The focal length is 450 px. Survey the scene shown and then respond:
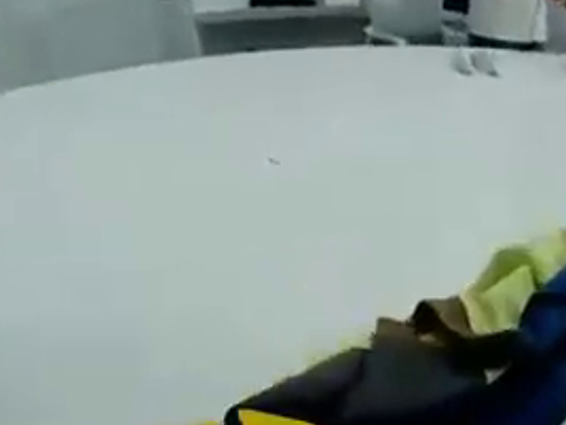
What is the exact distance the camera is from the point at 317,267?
16.41 inches

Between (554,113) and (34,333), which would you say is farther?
(554,113)

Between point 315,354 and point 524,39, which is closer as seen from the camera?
point 315,354

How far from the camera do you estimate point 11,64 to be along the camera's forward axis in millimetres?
2101

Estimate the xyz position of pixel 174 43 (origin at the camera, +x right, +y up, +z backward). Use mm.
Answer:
(-285, 461, -1131)

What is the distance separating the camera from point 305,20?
258.9cm

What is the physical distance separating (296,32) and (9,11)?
1.720 meters

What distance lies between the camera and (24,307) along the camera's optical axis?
34.7 centimetres

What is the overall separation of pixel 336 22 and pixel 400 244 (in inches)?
100.12

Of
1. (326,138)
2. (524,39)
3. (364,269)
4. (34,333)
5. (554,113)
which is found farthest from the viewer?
(524,39)

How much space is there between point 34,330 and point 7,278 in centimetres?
8.8

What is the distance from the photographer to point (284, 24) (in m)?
2.569

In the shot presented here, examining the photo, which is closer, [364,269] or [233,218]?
[364,269]

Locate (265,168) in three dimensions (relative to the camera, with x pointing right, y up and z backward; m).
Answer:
(-0.023, 0.057, -0.573)

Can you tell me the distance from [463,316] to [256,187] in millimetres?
307

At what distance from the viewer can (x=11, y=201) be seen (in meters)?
0.492

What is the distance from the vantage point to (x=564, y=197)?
0.547m

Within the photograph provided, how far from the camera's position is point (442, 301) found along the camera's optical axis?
29.7 centimetres

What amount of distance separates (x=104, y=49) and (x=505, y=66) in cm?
113.8

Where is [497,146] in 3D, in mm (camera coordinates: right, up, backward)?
(354, 105, -670)

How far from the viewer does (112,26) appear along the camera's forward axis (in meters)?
1.036

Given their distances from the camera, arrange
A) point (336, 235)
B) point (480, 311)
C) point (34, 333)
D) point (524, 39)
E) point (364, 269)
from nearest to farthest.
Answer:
point (480, 311) < point (34, 333) < point (364, 269) < point (336, 235) < point (524, 39)

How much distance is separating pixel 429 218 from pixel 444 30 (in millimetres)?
1965
